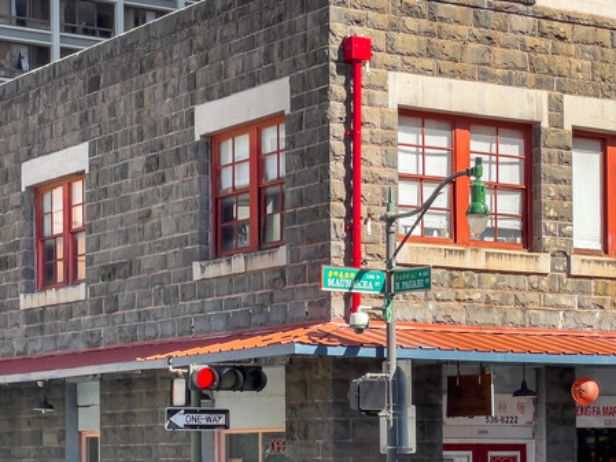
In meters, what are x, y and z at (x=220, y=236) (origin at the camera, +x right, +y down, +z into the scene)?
(-1.27, 0.08, 24.01)

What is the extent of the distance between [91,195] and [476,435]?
25.9 feet

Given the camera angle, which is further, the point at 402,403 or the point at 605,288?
the point at 605,288

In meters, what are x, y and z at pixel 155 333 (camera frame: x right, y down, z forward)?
(-2.28, 1.55, 24.88)

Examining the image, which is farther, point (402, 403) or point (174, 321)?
point (174, 321)

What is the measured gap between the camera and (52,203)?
92.2ft

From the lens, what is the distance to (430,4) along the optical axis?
22495 mm

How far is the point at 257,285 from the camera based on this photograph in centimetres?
2277

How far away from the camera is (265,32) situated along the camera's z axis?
22.9m

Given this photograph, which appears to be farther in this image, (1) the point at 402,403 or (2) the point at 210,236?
(2) the point at 210,236

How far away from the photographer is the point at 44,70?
28.0 metres

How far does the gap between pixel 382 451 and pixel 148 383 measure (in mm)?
5495

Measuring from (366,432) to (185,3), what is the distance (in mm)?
59232

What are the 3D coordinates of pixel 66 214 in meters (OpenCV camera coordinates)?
(-3.99, -0.27, 27.59)

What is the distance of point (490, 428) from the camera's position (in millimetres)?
22737

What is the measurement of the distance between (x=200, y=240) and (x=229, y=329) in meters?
1.54

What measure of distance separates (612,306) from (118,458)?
25.9 feet

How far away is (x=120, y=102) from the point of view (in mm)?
26097

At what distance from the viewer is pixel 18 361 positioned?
27432 mm

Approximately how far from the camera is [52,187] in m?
28.1

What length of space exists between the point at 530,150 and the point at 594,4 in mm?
2452
